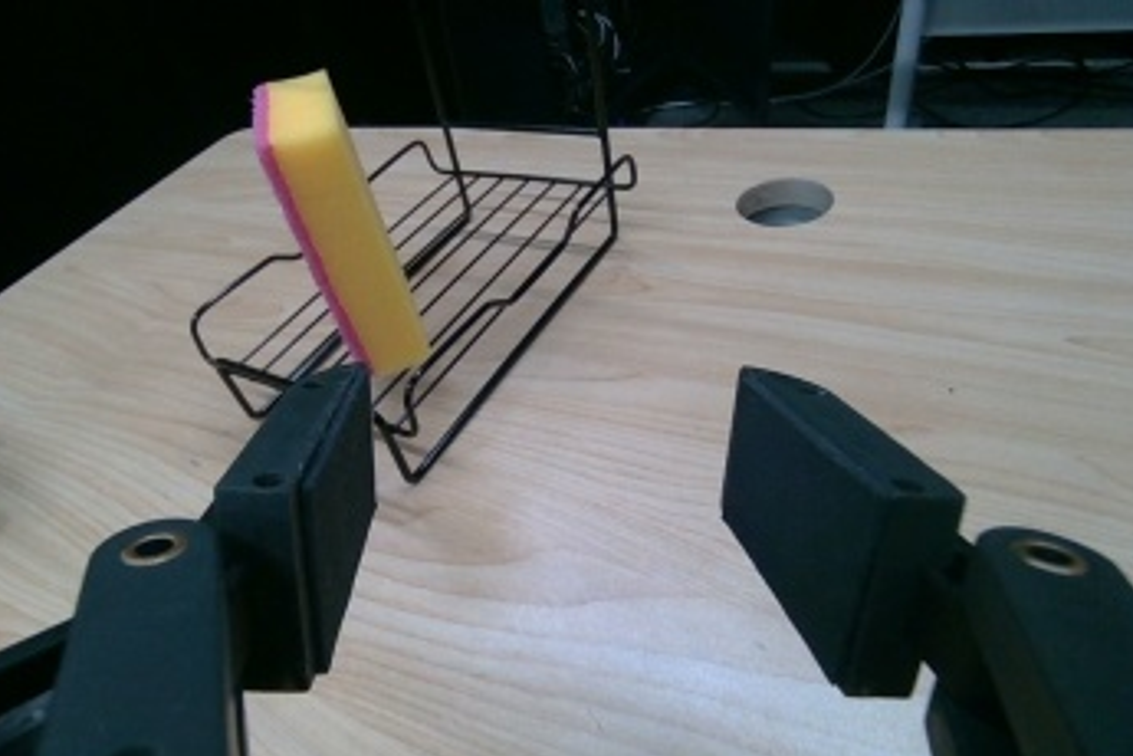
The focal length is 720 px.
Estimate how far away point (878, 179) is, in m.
0.385
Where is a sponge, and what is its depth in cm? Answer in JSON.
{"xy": [307, 149], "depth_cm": 24.0}
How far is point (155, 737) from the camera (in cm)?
4.7
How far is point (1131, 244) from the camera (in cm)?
30.5
